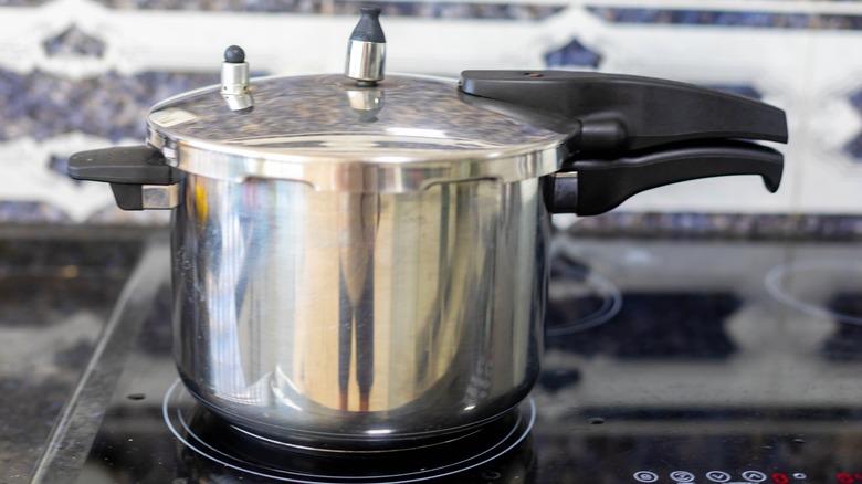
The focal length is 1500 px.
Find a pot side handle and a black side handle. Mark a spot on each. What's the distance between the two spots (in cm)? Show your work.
Pot side handle: pixel (655, 171), depth ≈ 94.0 cm
Black side handle: pixel (631, 106), depth ≈ 93.2 cm
Difference in the image plane ≈ 4.3 cm
Depth difference = 94.0 - 93.2 = 0.8 cm
Distance = √(difference in the image plane² + depth difference²) = √(4.3² + 0.8²) = 4.4 cm
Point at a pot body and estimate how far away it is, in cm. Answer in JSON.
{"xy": [358, 306], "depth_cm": 83.7}
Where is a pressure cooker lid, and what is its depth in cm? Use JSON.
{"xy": [349, 135], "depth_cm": 82.8}
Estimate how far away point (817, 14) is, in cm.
130.4
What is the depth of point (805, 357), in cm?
109.5
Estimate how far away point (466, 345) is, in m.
0.866
